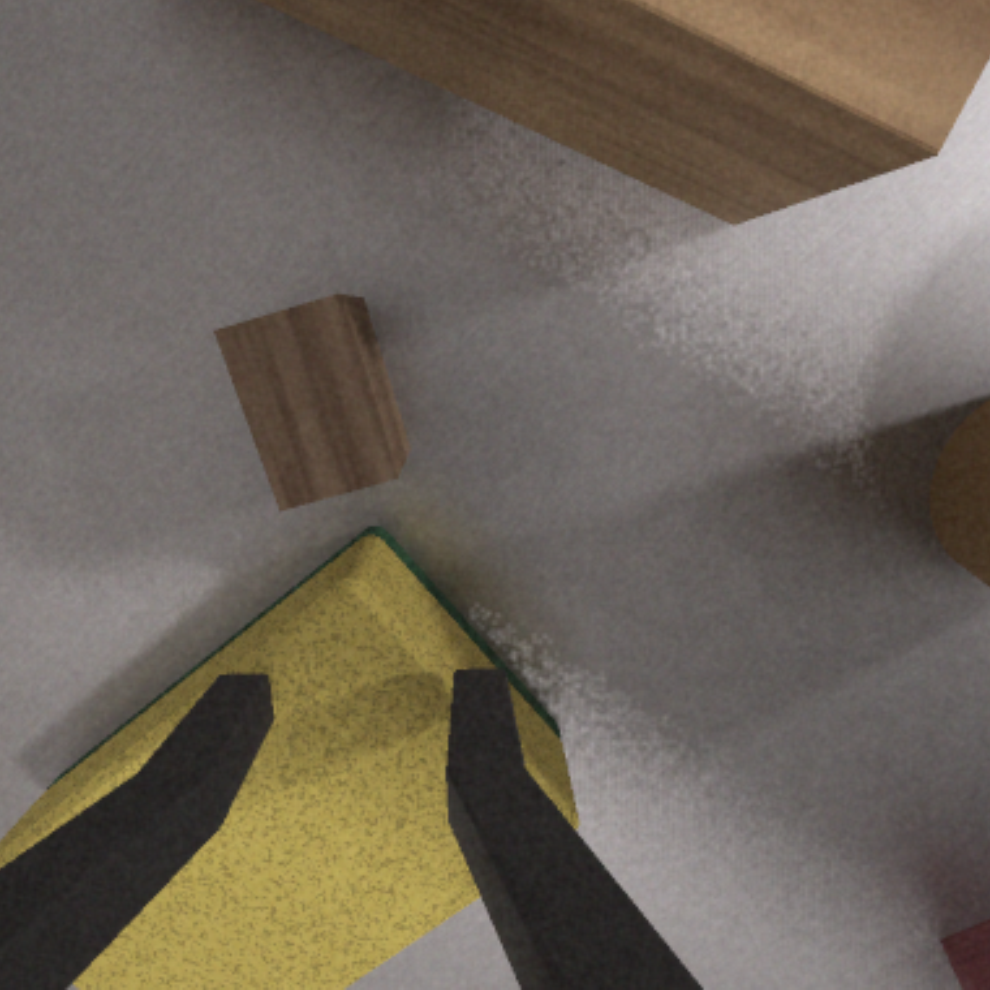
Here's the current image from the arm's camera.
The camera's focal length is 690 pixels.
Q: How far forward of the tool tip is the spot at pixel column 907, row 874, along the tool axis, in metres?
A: 0.04 m.
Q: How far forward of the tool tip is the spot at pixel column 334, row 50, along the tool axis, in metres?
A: 0.04 m.
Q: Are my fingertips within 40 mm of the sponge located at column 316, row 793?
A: Yes.
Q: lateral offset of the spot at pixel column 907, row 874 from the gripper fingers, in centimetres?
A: Right 13 cm.
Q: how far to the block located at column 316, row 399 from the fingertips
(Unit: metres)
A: 0.05 m.
